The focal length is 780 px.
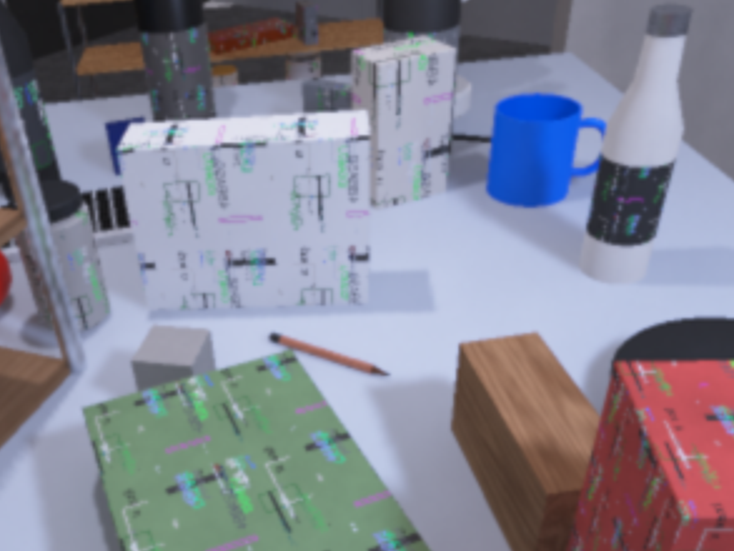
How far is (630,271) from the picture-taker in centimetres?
76.8

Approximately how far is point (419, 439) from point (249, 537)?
0.195m

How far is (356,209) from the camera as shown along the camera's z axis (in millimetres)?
697

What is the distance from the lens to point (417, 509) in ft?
1.722

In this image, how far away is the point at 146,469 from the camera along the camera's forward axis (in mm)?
468

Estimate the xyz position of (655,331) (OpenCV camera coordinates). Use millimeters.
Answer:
(229, 50, 671)

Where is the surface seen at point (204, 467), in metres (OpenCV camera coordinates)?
(-0.103, 0.121, 0.471)

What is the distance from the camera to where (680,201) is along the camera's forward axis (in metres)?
0.919

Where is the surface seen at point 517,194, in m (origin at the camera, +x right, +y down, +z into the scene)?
(0.159, -0.083, 0.910)

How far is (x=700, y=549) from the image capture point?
12.05 inches

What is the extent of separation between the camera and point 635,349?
65.3 centimetres

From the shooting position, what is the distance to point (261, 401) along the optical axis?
52.6 cm

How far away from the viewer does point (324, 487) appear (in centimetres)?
45.8
